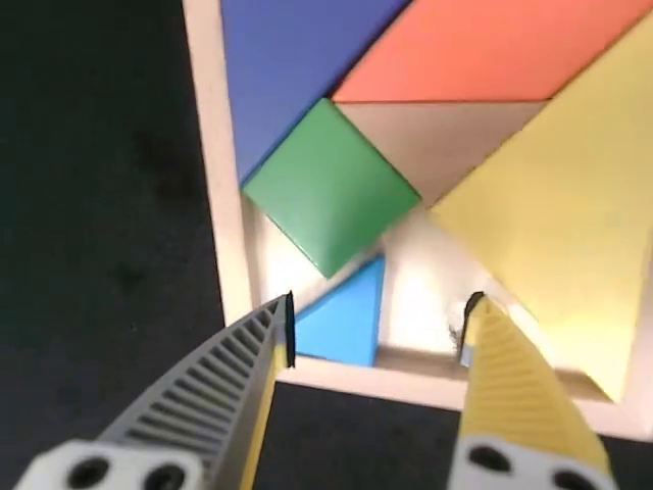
* **the green square measured width:** 3.8 cm.
* **which farther the small blue triangle at (337, 329) or the dark-blue triangle at (291, 50):** The small blue triangle.
